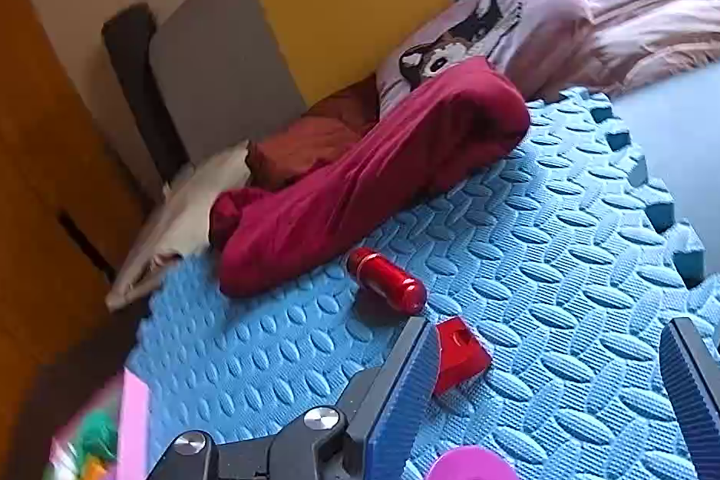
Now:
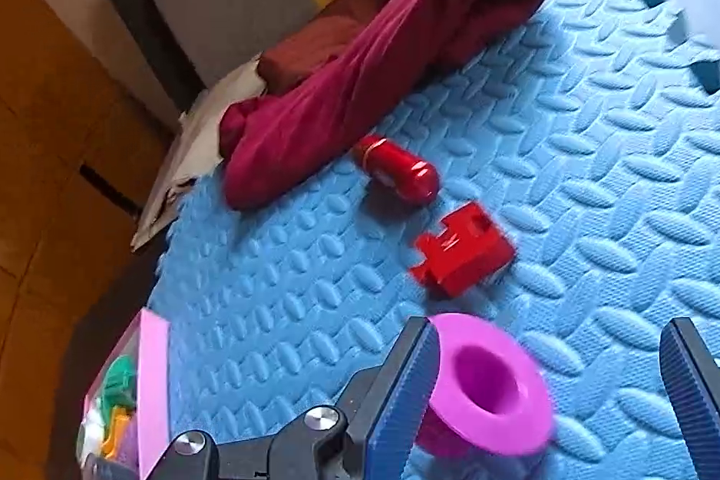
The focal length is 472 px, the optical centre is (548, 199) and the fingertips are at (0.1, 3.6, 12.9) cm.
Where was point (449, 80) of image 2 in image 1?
[435, 202]
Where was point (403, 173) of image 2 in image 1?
[394, 286]
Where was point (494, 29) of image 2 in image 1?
[479, 161]
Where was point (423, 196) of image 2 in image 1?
[411, 308]
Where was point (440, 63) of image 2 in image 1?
[429, 187]
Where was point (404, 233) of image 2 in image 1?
[392, 337]
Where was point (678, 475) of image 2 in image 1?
out of view
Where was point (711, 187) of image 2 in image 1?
[656, 314]
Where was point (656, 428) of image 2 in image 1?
out of view
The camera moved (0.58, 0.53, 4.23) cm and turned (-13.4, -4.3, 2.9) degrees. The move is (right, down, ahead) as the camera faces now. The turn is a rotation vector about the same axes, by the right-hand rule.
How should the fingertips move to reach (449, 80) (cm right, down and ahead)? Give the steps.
In image 1: (435, 202)
Lens distortion: too large to triangulate
Depth by eye ≈ 32.5 cm
Right of the camera ≈ -7.1 cm
Down from the camera ≈ -8.5 cm
Offset = (right, down, depth) − fingertips = (-7.1, -8.5, 32.5) − (0.1, 3.6, 12.9) = (-7.2, -12.1, 19.6) cm
Between the fingers? no
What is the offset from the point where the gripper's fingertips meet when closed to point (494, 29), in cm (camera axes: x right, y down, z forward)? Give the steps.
In image 1: (479, 161)
Lens distortion: too large to triangulate
Depth by eye ≈ 30.8 cm
Right of the camera ≈ -3.7 cm
Down from the camera ≈ -11.7 cm
Offset = (right, down, depth) − fingertips = (-3.7, -11.7, 30.8) − (0.1, 3.6, 12.9) = (-3.8, -15.3, 17.9) cm
Between the fingers? no
